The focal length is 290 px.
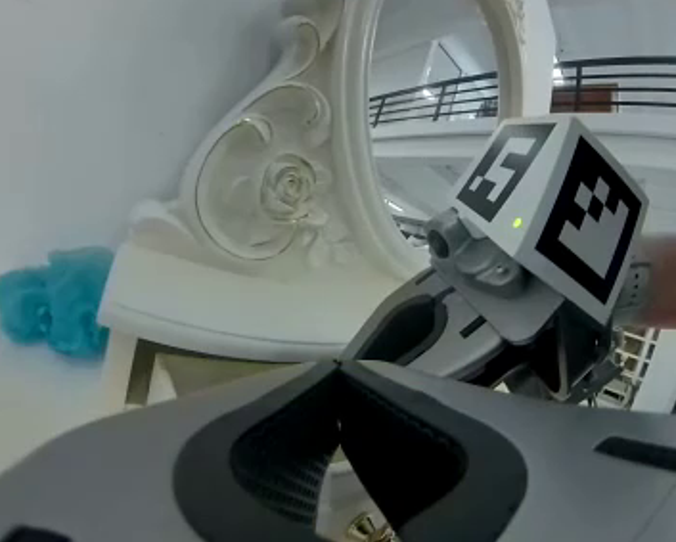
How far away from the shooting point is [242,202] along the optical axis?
0.25 metres

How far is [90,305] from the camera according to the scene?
0.567 ft

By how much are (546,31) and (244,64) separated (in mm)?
1176

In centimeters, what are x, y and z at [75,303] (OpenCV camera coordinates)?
(-18.9, 3.1, 16.9)

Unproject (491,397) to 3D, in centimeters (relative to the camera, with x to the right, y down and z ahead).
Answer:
(4.3, 3.7, 7.5)

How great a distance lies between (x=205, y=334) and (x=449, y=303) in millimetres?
127

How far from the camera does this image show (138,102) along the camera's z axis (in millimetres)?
198

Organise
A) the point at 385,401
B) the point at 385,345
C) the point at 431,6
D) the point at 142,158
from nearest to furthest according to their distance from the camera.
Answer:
1. the point at 385,401
2. the point at 385,345
3. the point at 142,158
4. the point at 431,6

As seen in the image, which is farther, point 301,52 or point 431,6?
point 431,6

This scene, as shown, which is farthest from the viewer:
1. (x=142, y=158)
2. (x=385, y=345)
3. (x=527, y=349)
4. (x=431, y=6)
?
(x=431, y=6)

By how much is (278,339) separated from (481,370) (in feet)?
0.36

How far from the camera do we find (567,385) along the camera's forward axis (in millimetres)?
109

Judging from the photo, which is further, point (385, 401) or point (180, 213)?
point (180, 213)

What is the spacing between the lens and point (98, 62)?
0.537ft

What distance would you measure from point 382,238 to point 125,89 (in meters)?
0.32

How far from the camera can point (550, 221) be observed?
90 millimetres

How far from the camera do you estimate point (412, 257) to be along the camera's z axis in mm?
409

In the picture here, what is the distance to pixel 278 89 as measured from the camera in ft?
0.77

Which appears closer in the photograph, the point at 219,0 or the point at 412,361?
the point at 412,361

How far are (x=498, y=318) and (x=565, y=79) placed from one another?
3.93 m

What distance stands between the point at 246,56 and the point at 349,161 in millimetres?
157

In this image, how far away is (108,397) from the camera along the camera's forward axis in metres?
0.14

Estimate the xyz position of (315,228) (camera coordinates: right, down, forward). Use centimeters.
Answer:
(-2.5, -4.6, 31.2)
